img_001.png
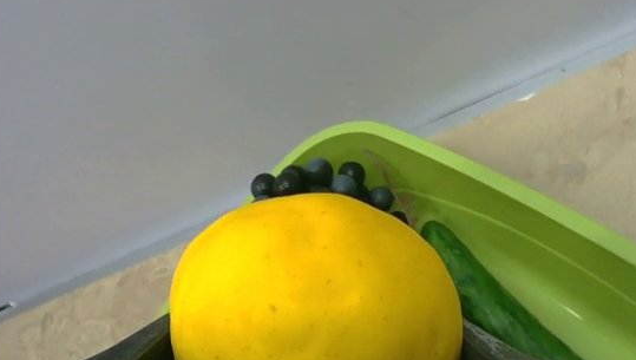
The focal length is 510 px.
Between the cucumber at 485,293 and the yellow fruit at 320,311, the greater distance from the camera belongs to the cucumber.
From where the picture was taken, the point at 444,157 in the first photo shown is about twenty-eight centimetres away.
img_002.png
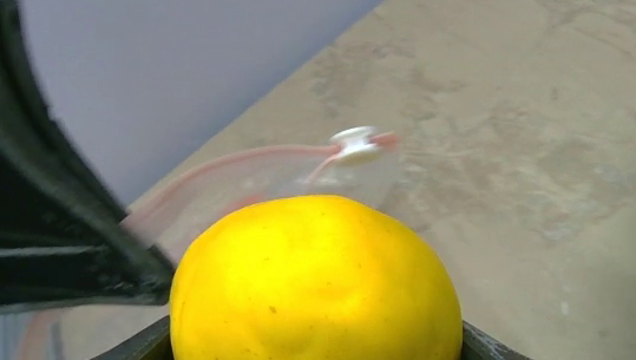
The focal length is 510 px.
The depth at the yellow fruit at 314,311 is ten centimetres.
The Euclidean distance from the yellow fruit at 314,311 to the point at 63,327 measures fifty-four centimetres.
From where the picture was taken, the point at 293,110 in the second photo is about fifty-nine centimetres away.
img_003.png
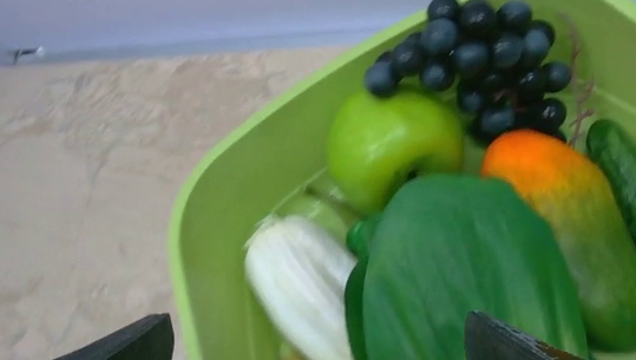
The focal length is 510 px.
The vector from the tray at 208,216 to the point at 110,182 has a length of eighteen centimetres.
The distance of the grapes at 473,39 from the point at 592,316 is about fifteen centimetres.
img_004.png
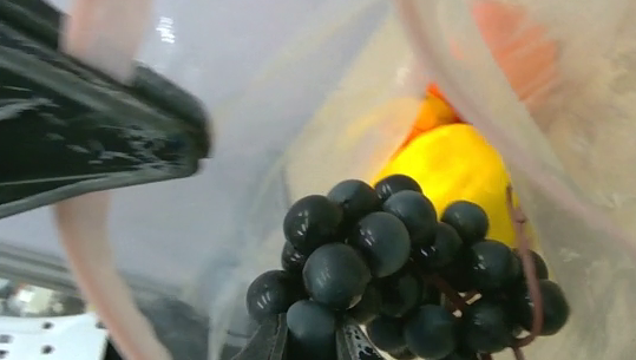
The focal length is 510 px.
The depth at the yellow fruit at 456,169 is twenty-five centimetres.
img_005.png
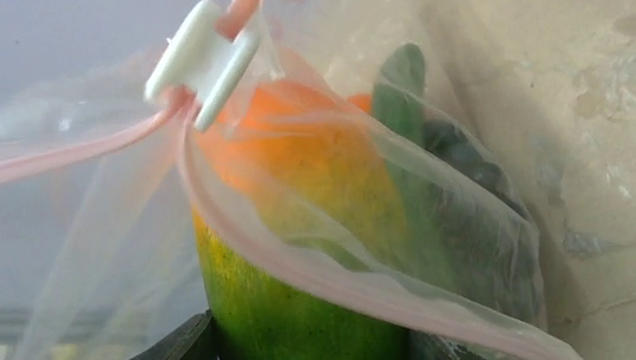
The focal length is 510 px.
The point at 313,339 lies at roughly thirteen centimetres from the camera.
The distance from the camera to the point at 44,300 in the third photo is forty-one centimetres.
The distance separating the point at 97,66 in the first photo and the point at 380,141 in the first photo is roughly twenty centimetres.
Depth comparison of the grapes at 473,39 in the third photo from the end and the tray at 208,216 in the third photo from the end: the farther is the tray.
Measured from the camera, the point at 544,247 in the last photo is twenty-four centimetres away.
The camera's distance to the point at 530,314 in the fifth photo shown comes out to twenty-three centimetres.
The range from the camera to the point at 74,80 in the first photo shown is thirty-six centimetres.
